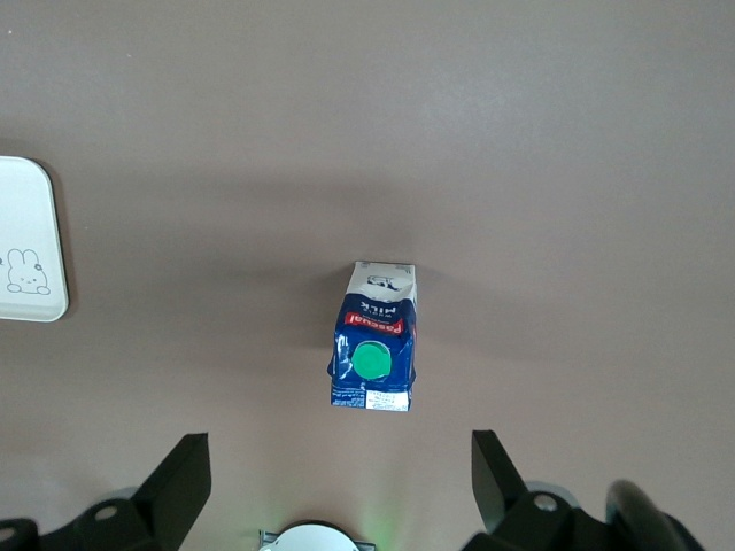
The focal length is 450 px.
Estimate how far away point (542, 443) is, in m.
0.63
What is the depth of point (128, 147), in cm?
54.0
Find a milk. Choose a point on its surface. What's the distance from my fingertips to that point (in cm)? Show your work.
Where the fingertips would meet: pixel (340, 439), depth ≈ 16.4 cm
Milk: pixel (373, 339), depth ≈ 38.9 cm
Forward = object depth − fingertip depth = 38.9 − 16.4 = 22.5 cm
Right of the fingertips ≈ 1.4 cm
Down from the fingertips ≈ -0.6 cm
Total distance = √(forward² + right² + down²) = √(22.5² + 1.4² + (-0.6)²) = 22.6 cm
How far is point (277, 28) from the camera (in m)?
0.49
